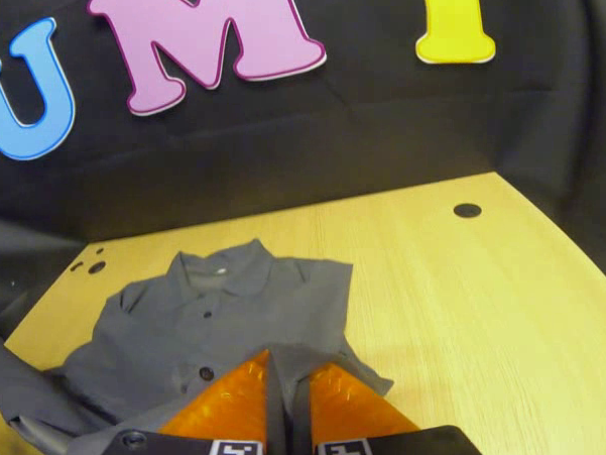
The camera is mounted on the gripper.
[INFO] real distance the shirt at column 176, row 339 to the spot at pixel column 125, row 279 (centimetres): 26.8
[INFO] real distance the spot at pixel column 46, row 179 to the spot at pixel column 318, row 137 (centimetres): 61.4
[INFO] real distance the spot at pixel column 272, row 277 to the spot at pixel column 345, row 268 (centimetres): 11.8
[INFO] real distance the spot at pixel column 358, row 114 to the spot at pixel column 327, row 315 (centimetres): 38.1
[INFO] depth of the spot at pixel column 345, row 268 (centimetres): 47.1
